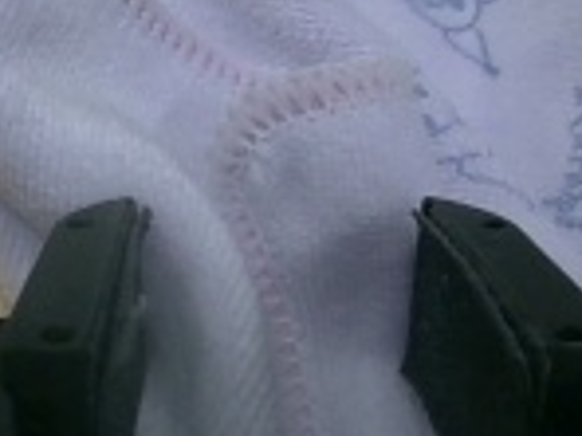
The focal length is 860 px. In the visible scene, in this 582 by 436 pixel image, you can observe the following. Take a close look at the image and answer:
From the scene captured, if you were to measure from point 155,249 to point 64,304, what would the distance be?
0.078 ft

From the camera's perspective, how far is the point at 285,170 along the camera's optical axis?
0.106 m

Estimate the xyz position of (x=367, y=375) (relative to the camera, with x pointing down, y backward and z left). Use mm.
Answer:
(18, -102, -9)

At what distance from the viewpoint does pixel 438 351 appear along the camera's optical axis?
9.5 cm

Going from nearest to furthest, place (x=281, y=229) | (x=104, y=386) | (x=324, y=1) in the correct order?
(x=104, y=386) → (x=281, y=229) → (x=324, y=1)

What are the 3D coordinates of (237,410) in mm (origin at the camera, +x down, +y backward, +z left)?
(21, -92, 6)

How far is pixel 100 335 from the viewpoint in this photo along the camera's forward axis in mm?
72

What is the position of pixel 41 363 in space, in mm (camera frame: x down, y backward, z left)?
(12, -68, 21)

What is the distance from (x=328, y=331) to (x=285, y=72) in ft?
0.130

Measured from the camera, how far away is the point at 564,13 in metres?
0.155

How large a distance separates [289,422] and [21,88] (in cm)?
5.3

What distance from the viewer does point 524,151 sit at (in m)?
0.139

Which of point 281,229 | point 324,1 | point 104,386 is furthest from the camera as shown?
point 324,1

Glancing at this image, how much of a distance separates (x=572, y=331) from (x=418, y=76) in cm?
7.5

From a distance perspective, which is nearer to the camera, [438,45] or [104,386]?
[104,386]

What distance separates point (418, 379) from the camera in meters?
0.101

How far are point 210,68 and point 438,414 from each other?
0.058m

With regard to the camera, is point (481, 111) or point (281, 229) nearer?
point (281, 229)

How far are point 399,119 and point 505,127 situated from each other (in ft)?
0.101

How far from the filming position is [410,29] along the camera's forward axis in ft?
0.510

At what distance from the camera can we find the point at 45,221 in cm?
9.8

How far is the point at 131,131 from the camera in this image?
10.7 cm
